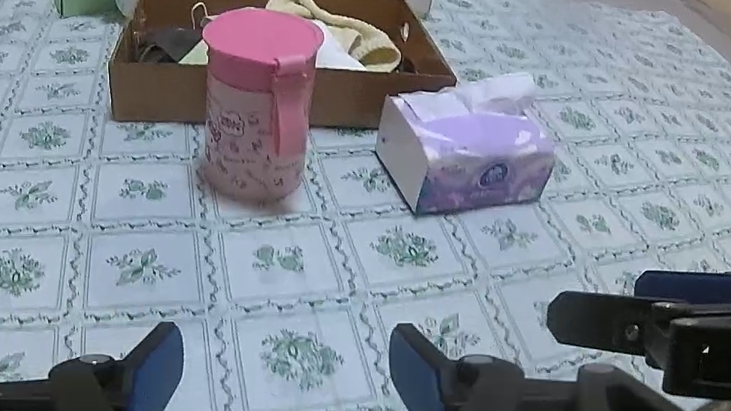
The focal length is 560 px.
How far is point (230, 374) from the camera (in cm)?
33.6
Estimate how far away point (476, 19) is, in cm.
81.7
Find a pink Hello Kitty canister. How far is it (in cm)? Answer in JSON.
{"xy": [261, 68], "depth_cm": 37.9}
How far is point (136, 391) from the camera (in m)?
0.093
